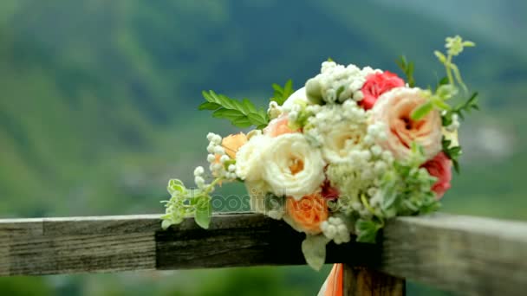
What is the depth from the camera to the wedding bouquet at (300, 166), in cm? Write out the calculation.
Opposite edges: (163, 202), (459, 144)
Actual size across the view: about 33.3 cm
Size in pixels = sqrt((459 - 163)^2 + (202 - 144)^2) = 302 px
Focal length: about 1470 px
Depth = focal length * actual size / size in pixels = 1470 * 33.3 / 302 = 162.1 cm
